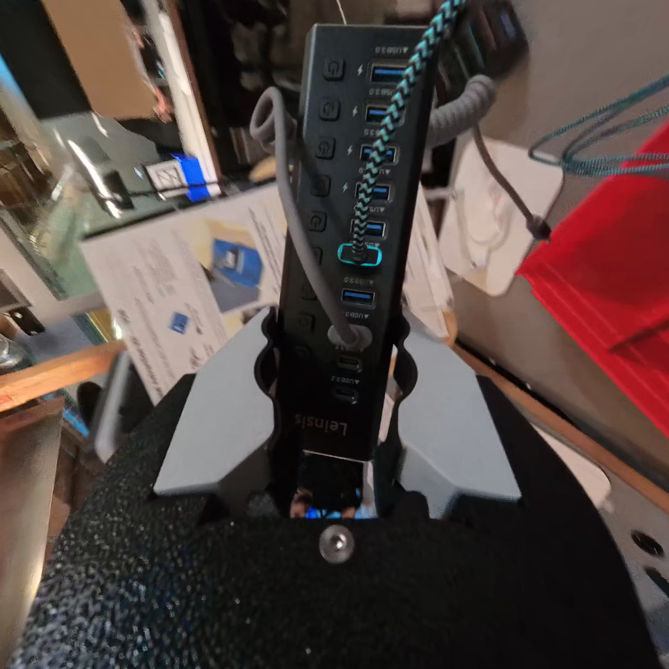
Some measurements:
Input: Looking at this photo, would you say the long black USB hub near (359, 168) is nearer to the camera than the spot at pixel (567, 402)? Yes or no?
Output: Yes
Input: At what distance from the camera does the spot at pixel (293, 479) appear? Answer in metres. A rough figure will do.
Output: 0.11 metres
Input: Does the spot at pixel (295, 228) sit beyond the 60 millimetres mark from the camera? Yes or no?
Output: Yes
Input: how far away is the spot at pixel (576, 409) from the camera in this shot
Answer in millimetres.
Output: 502 millimetres
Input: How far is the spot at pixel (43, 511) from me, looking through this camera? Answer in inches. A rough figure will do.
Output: 68 inches
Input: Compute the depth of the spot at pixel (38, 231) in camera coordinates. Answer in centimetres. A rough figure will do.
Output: 293 centimetres
